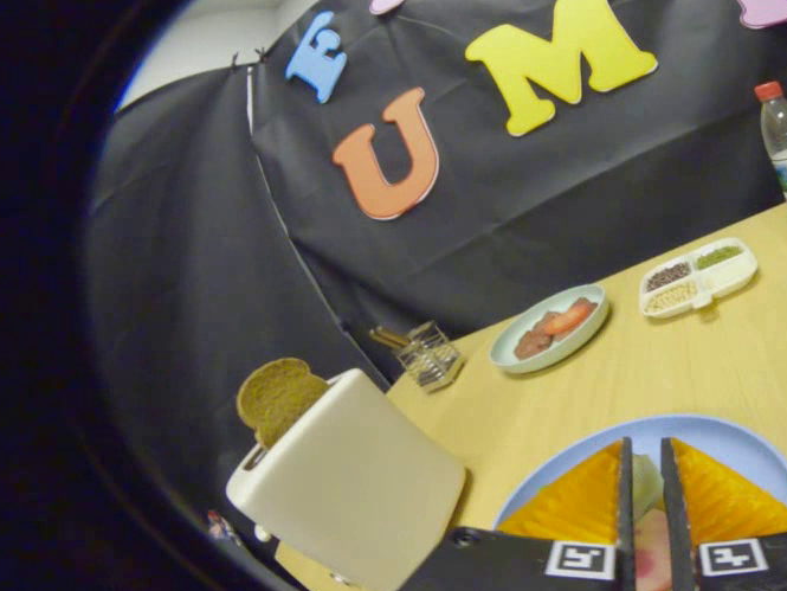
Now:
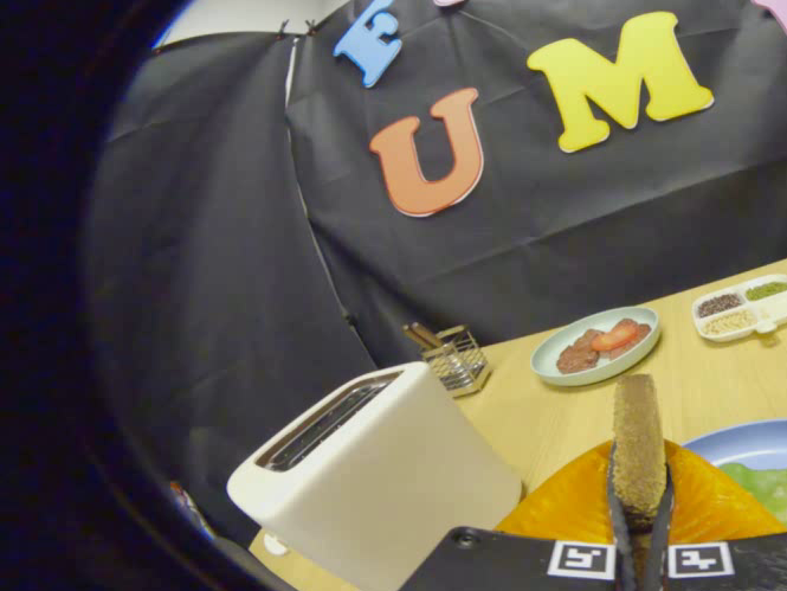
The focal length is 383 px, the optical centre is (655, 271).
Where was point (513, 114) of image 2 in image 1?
[460, 106]
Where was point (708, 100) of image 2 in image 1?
[651, 64]
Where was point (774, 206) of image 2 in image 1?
[735, 163]
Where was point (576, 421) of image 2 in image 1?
[525, 409]
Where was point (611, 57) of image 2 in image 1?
[546, 36]
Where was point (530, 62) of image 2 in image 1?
[468, 53]
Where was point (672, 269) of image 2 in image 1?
[636, 240]
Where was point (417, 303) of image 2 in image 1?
[401, 302]
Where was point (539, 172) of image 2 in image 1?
[492, 159]
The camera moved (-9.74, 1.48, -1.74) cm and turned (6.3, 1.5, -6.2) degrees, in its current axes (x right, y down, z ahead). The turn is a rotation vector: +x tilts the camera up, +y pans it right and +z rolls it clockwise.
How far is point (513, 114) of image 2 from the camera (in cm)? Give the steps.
Match in image 1: (460, 106)
Lens distortion: too large to triangulate
Depth ≈ 76.4 cm
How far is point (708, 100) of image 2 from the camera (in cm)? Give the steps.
Match in image 1: (651, 64)
Lens distortion: too large to triangulate
Depth ≈ 76.4 cm
